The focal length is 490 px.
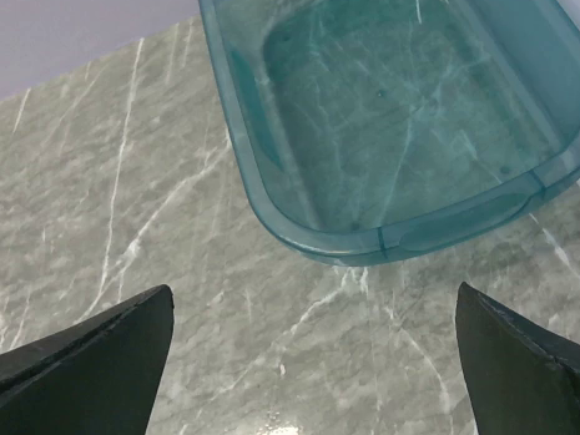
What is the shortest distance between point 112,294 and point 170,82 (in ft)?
0.78

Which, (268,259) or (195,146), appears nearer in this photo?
(268,259)

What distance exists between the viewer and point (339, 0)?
525mm

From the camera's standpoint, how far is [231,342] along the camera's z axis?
0.39 metres

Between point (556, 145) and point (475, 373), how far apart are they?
1.044ft

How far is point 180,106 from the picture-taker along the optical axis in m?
0.52

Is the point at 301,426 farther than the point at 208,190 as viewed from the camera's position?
No

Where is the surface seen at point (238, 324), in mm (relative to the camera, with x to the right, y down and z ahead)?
(-40, 86, 393)

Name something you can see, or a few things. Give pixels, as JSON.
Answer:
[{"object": "clear teal bin", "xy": [407, 79]}]

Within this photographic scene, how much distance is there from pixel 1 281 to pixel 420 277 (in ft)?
1.30

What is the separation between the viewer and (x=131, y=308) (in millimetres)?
125

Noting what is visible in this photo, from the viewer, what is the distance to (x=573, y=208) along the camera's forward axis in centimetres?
35.3

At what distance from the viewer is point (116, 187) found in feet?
1.63

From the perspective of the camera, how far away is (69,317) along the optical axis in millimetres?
446

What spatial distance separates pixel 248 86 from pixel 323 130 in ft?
0.25

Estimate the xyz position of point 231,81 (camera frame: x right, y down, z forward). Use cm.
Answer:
(-4.6, -10.8, 39.9)

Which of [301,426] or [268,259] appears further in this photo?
[268,259]

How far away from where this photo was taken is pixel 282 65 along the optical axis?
0.51m
